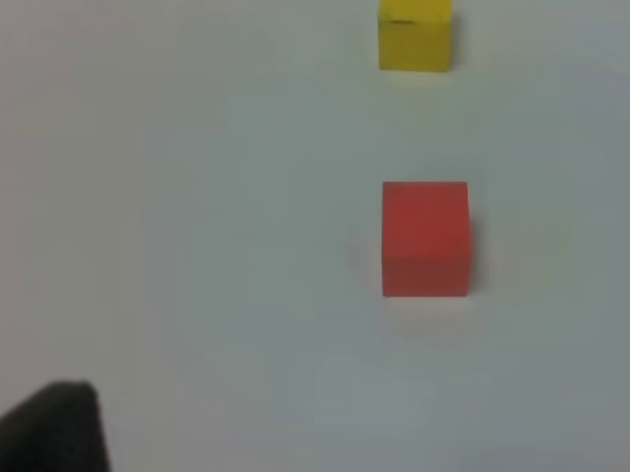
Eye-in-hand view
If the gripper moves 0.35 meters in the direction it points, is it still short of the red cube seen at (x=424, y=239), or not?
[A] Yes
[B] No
B
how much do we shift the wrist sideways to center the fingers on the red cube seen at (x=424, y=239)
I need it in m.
0.013 meters right
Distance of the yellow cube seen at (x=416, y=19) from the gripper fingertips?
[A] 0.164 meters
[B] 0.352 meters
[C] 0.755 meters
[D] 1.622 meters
B
